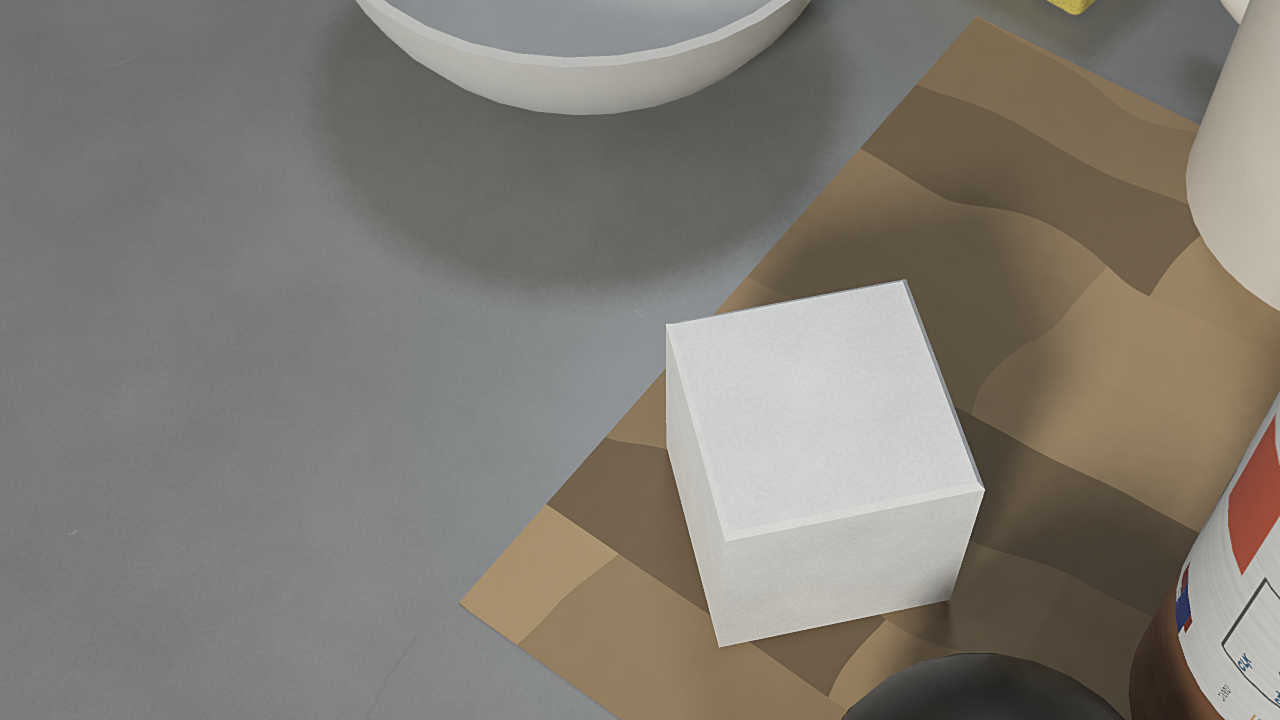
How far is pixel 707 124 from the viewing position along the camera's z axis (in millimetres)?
446

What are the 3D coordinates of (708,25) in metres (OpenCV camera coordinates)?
(0.019, -0.091, 0.459)

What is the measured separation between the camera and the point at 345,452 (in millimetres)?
392

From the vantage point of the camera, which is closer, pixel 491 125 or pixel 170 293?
pixel 170 293

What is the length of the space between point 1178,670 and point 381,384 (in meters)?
0.191

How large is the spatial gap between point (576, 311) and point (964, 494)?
0.123 meters

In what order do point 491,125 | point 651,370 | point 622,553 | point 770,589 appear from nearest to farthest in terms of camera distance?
point 770,589
point 622,553
point 651,370
point 491,125

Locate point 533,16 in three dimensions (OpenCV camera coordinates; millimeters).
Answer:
(-29, -94, 463)

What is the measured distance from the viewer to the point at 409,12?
44.6cm

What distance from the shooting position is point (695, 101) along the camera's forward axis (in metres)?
0.450

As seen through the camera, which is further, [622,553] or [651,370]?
[651,370]

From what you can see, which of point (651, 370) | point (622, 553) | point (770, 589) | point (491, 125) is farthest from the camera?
point (491, 125)

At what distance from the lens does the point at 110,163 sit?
0.442 metres

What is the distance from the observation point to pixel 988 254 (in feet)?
1.378

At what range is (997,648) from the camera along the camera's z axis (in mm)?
362

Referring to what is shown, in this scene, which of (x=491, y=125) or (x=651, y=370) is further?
(x=491, y=125)

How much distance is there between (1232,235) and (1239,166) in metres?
0.020

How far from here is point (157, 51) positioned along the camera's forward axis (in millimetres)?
463

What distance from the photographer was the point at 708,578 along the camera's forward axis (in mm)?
357

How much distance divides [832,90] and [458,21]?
10.3cm

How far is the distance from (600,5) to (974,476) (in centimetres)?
19.9

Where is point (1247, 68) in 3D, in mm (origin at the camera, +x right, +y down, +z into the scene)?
(139, -66, 385)

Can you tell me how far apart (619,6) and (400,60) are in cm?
6.2
